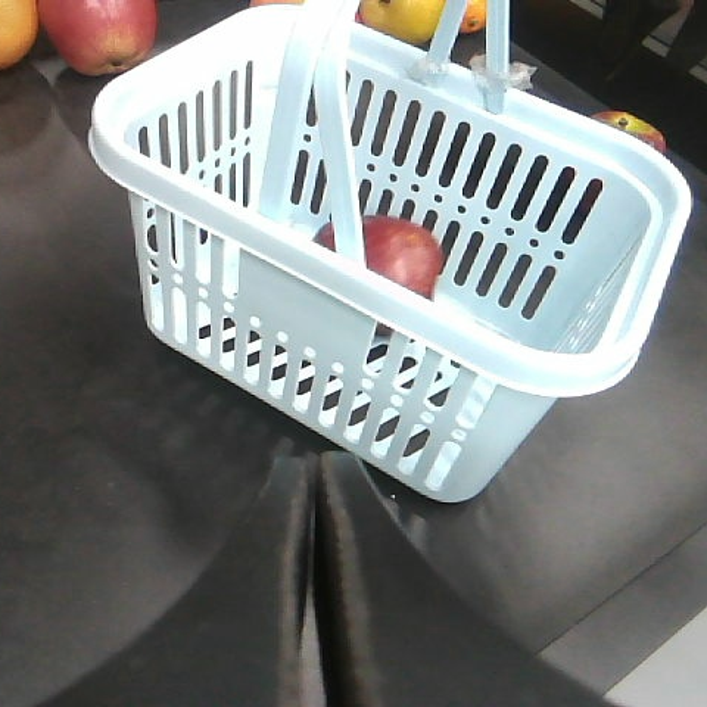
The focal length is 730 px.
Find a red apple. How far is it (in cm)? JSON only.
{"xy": [103, 37], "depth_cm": 59.3}
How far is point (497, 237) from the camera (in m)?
0.461
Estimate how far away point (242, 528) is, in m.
0.092
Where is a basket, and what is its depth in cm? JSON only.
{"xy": [290, 118], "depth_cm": 27.3}
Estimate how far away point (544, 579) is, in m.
0.380
